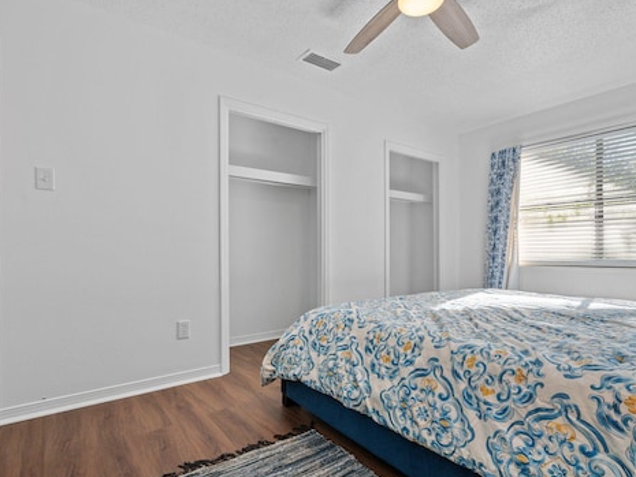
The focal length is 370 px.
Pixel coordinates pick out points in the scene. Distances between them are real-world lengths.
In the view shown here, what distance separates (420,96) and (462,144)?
126 centimetres

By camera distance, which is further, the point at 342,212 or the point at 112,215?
the point at 342,212

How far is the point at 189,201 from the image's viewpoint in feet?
8.87

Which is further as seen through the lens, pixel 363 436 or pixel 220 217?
pixel 220 217

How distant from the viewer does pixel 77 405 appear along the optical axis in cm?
224

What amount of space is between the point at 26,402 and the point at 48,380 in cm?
14

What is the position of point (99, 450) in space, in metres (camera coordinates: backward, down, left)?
(-1.75, 0.99, 1.01)

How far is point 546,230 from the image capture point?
12.5ft

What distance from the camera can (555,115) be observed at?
3732 mm

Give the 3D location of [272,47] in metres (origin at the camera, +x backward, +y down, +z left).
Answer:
(-2.84, -1.42, 0.33)

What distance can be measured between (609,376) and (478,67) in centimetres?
282

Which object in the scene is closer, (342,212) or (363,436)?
(363,436)

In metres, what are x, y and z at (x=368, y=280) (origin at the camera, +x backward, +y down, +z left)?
(-3.71, 0.43, -0.52)

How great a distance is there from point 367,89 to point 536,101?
5.69 feet

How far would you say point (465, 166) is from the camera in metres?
4.55

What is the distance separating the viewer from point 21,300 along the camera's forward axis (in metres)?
2.13

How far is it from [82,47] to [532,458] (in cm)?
303

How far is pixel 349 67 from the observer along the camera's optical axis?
3134 mm

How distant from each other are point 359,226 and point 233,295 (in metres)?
1.45

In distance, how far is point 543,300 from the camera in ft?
7.78

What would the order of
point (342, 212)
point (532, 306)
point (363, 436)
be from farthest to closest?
point (342, 212) > point (532, 306) > point (363, 436)

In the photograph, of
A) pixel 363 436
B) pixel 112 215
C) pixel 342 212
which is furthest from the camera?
pixel 342 212

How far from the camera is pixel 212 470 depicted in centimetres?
156
